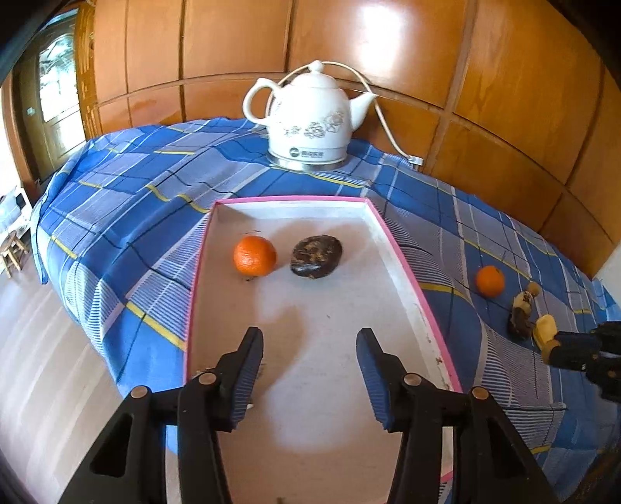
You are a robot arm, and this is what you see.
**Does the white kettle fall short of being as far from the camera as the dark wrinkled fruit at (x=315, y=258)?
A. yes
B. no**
B. no

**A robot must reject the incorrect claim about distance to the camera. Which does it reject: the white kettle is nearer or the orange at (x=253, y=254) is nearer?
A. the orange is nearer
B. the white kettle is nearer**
B. the white kettle is nearer

